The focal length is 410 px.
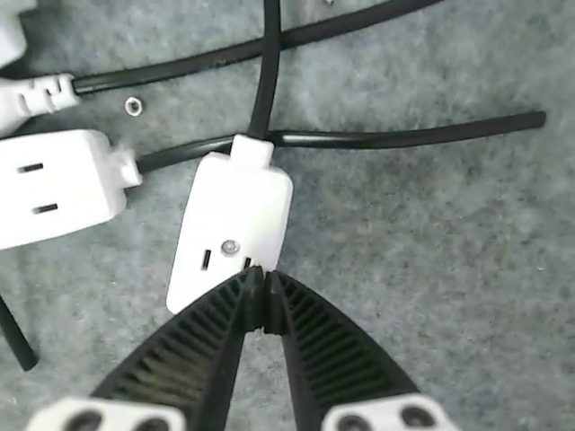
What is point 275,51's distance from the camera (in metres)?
0.12

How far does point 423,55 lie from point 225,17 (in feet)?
0.21

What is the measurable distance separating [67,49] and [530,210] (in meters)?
0.16

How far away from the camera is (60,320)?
0.15 meters

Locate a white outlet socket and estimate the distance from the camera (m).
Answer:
[234, 230], 0.121 m

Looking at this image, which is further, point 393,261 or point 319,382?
point 393,261

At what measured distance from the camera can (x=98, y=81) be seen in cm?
13.0

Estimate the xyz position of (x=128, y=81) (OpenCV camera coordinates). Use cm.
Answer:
(-4.9, -4.1, 12.9)

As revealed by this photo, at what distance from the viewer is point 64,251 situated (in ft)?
0.47

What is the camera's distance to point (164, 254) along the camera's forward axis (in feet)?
0.47

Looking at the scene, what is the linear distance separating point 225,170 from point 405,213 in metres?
0.06

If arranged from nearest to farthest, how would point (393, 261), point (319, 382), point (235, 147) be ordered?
point (319, 382), point (235, 147), point (393, 261)

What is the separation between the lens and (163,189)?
13.9cm

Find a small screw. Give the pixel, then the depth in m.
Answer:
(132,106), 0.133 m

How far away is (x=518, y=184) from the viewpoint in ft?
0.46

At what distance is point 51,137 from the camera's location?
4.70 inches

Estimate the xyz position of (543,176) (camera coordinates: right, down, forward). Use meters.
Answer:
(0.088, -0.012, 0.138)

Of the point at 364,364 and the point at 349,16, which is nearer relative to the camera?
the point at 364,364

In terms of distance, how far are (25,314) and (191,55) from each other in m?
0.11
